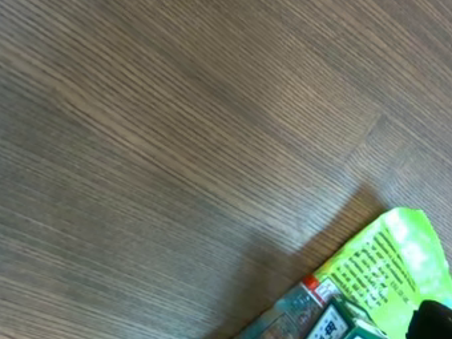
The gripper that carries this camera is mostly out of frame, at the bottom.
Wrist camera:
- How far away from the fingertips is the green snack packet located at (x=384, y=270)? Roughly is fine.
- roughly 22 cm
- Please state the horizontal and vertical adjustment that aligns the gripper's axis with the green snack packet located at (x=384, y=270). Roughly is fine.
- right: 12 cm / down: 11 cm
